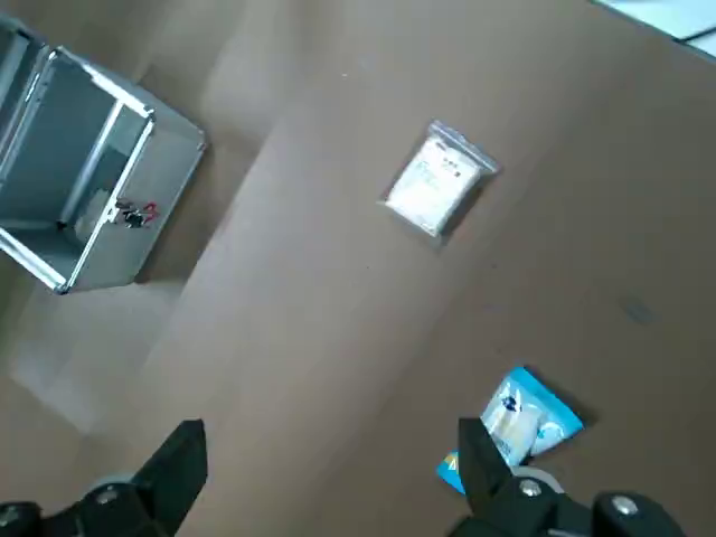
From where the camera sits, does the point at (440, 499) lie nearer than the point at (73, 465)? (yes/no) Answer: Yes
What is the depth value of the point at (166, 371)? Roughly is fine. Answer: I'd say 64 centimetres.
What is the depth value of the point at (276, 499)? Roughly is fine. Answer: It's roughly 61 centimetres from the lens.
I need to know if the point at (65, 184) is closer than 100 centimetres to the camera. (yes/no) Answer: Yes
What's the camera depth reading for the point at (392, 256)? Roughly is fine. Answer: 55 centimetres from the camera.
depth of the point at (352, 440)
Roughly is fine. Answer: It's 58 centimetres away.
